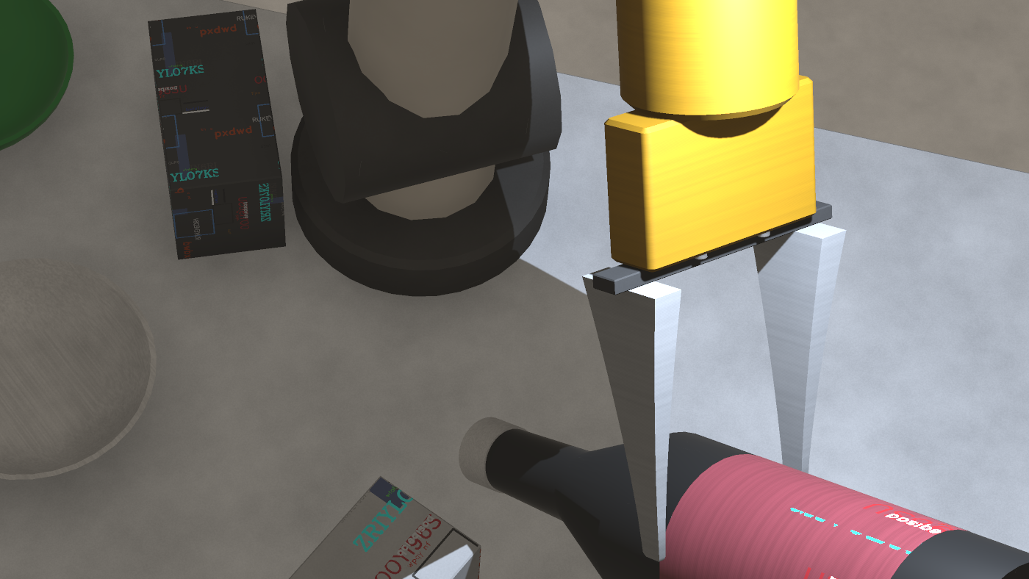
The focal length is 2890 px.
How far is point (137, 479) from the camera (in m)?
1.522
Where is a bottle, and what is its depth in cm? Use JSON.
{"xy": [726, 514], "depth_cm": 111.8}
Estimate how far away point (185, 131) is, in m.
1.555
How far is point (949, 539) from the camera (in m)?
1.063
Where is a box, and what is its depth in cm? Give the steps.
Pixel: (217, 134)
Opposite edges: (203, 15), (234, 252)
Size in the image = √((234 − 203)² + (252 − 15)²) = 239 px
Real size ≈ 13.2 cm
Distance from the camera = focal length × real size / size in the image = 2890 × 13.2 / 239 = 159.6 cm
